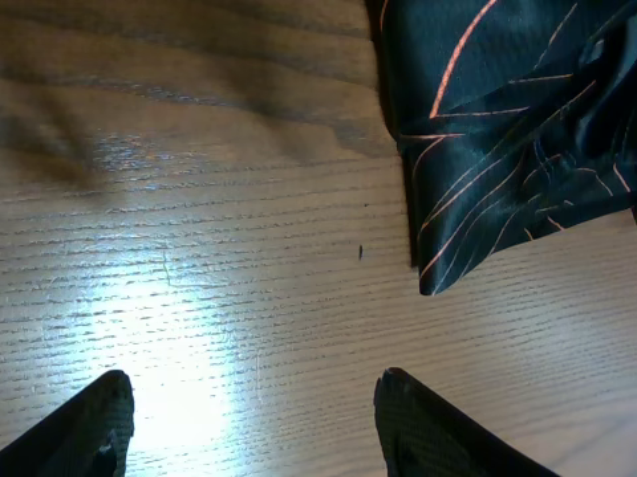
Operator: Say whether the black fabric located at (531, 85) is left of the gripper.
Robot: No.
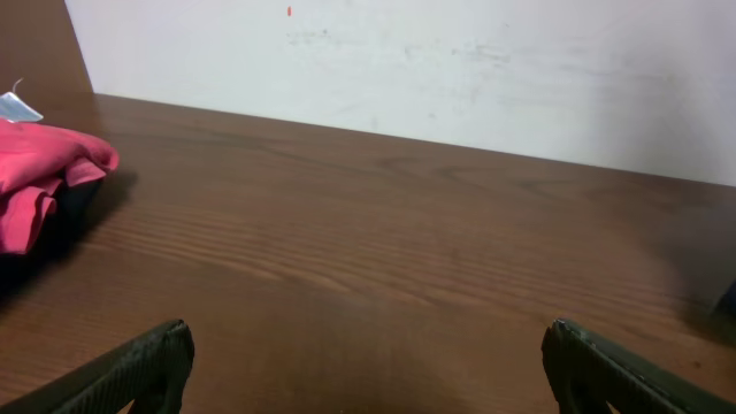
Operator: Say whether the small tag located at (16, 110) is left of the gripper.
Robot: Yes.
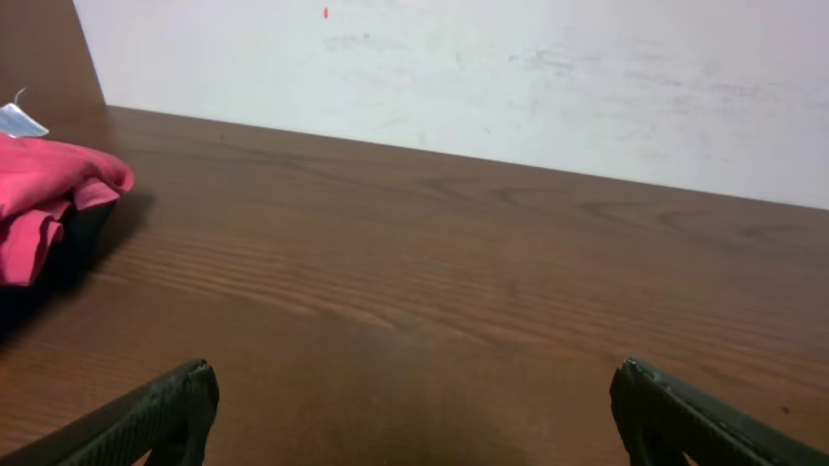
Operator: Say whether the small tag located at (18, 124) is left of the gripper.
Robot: Yes.
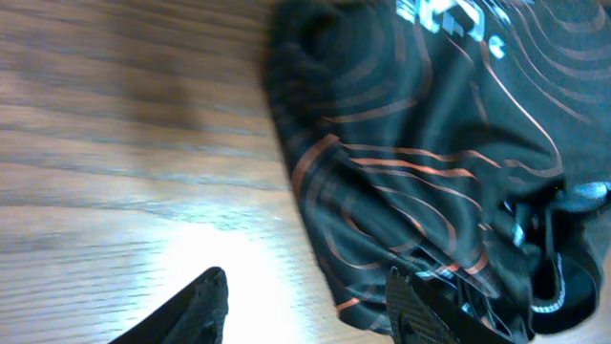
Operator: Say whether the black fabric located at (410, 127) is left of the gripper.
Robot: No.
